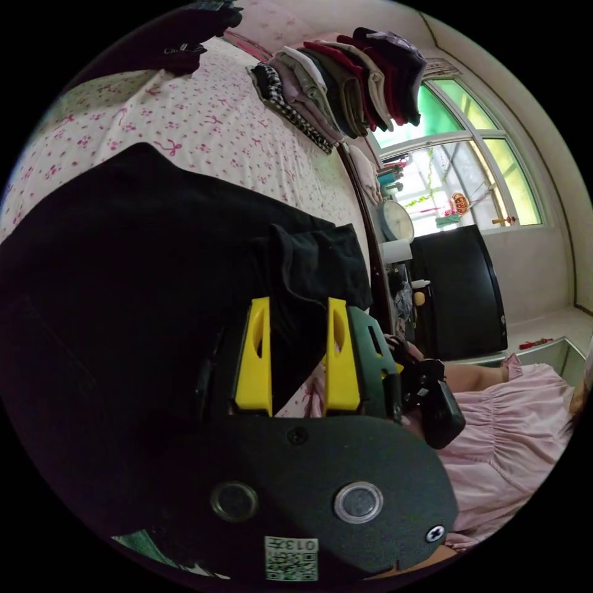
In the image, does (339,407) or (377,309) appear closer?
(339,407)

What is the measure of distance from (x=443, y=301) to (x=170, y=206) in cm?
164.8

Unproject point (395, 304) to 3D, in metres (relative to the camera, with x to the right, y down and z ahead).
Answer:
(0.705, 0.022, 1.171)

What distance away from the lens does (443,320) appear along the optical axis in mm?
1132

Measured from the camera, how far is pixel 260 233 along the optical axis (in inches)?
8.71

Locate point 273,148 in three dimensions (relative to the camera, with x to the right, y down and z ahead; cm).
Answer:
(-6.1, -37.0, 32.2)

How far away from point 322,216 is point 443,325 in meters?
1.376

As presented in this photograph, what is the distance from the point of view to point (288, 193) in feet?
1.113

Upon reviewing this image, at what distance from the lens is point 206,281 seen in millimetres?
156

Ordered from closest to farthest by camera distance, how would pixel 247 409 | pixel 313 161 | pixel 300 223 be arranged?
1. pixel 247 409
2. pixel 300 223
3. pixel 313 161

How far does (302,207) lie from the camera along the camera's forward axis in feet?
1.238

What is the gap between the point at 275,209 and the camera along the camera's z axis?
0.252m

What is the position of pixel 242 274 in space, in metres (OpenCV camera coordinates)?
(-0.065, -0.031, 0.193)

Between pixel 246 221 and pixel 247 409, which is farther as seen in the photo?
pixel 246 221

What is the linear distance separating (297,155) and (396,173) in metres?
1.399

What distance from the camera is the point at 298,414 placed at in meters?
0.266

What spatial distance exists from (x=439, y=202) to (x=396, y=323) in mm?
4118

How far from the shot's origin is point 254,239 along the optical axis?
20.7cm

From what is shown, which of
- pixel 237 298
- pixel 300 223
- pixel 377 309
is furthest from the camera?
pixel 377 309

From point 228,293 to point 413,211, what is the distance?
4.913 m

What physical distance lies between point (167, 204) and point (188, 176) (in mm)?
55

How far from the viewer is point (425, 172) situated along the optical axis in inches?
113.92
